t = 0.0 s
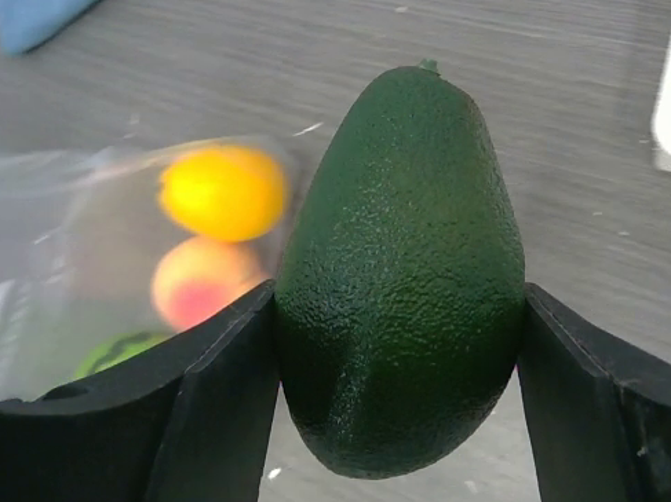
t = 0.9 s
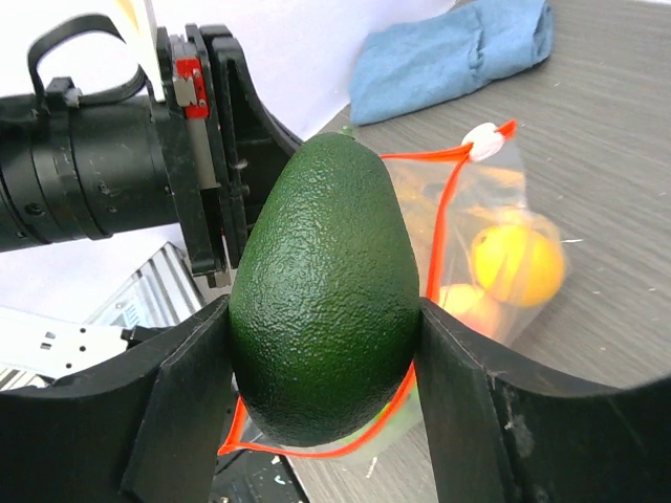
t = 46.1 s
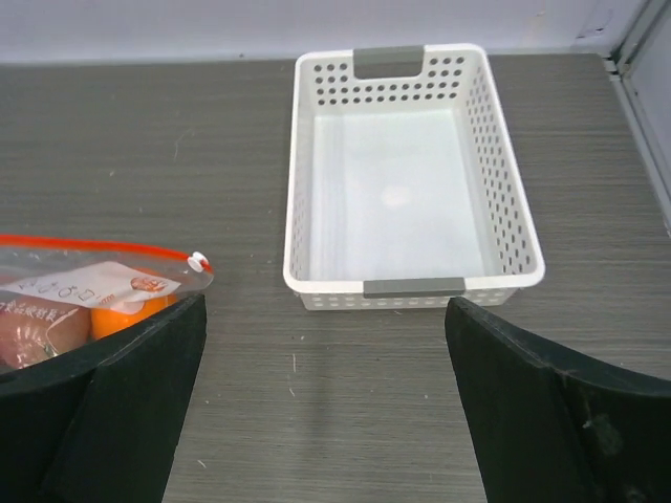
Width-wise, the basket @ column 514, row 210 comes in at 20.6 centimetres.
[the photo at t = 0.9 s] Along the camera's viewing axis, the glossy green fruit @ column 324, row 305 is 11.2 centimetres out.
